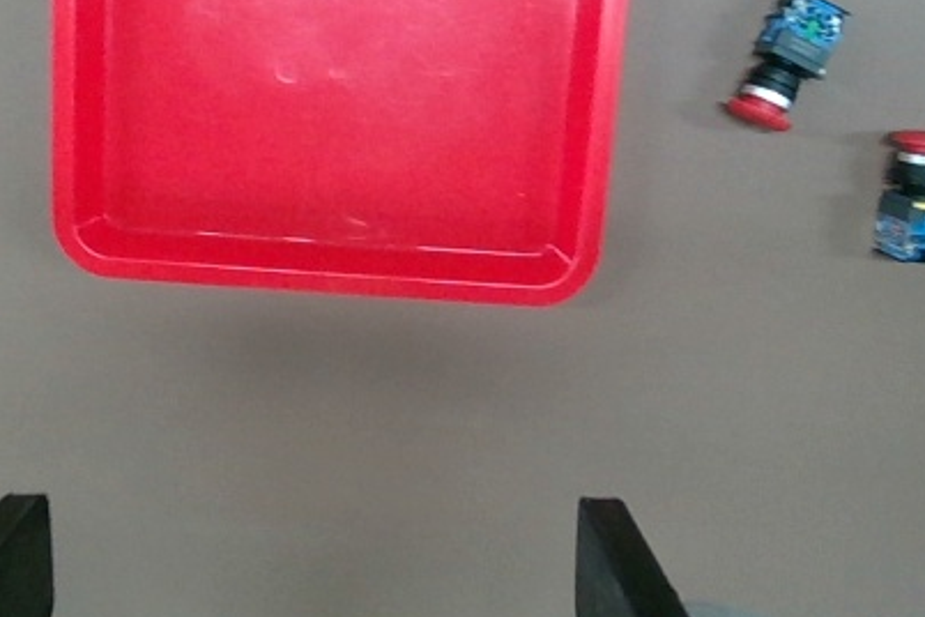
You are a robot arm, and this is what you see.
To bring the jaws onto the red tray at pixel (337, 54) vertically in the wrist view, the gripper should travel 11 cm up.
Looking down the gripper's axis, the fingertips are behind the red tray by 39 cm.
